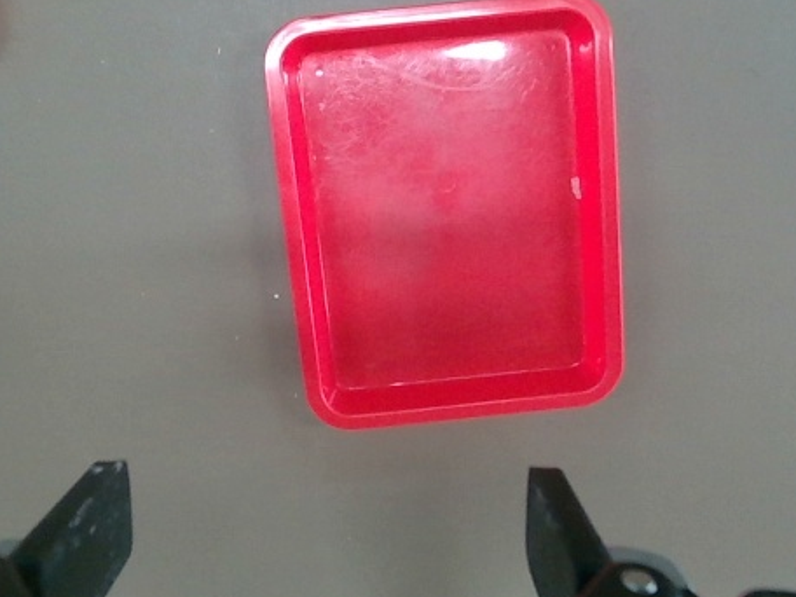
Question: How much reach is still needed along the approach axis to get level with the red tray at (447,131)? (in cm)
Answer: 40.1 centimeters

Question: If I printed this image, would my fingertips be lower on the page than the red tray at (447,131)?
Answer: Yes

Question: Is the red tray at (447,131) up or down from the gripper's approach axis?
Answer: Up

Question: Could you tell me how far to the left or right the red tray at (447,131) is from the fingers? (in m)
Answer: Right 0.070 meters

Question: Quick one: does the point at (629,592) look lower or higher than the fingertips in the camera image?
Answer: Lower

